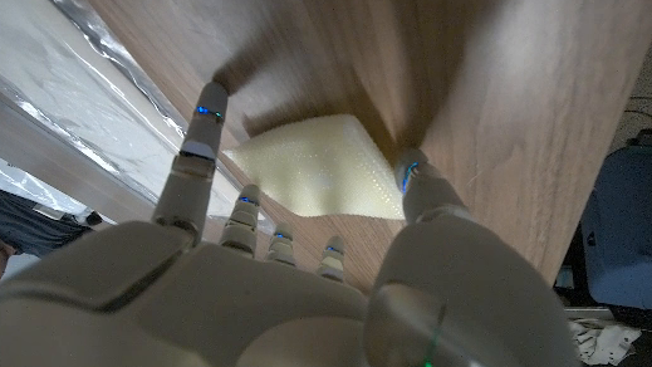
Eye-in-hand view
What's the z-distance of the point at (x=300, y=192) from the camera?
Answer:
~189 mm
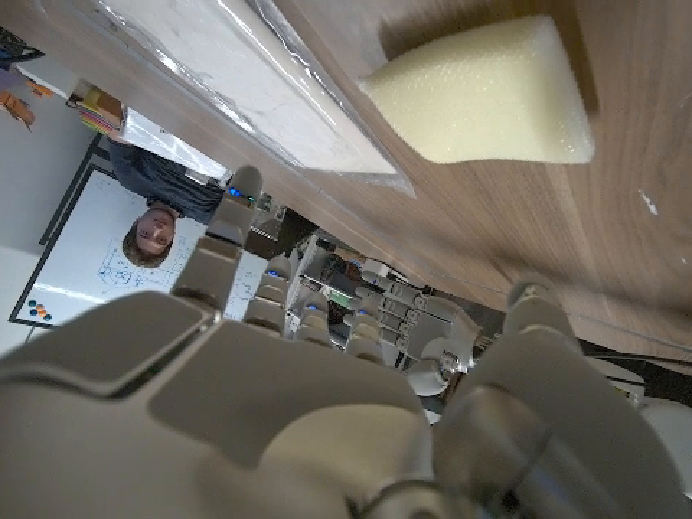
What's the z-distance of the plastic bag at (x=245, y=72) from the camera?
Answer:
~263 mm
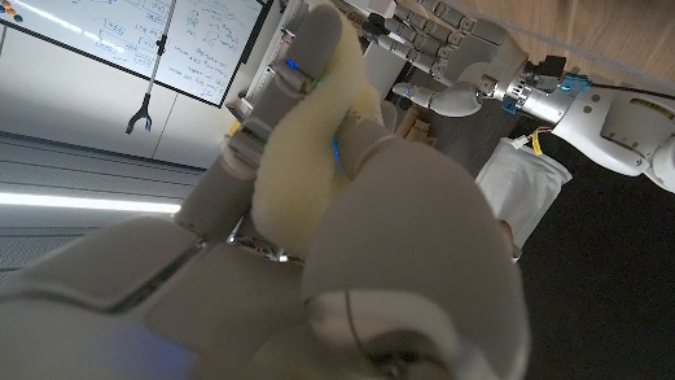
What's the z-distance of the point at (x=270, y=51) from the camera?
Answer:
~2385 mm
